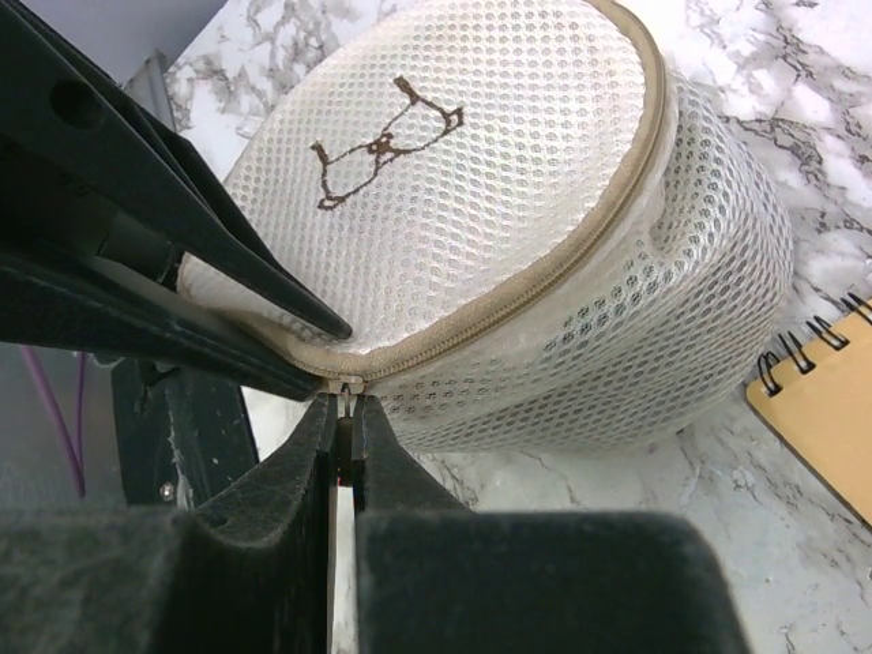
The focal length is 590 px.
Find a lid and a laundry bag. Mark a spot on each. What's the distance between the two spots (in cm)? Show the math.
Lid: pixel (440, 169), depth ≈ 16.9 cm
Laundry bag: pixel (496, 184), depth ≈ 15.9 cm
Offset in the image plane ≈ 1.6 cm
Depth offset = 16.9 - 15.9 = 1.0 cm
Total distance = √(offset in the image plane² + depth offset²) = √(1.6² + 1.0²) = 1.9 cm
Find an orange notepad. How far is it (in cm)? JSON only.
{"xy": [857, 412], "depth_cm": 18.9}
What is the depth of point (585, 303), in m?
0.14
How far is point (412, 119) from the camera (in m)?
0.18
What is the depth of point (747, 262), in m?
0.16
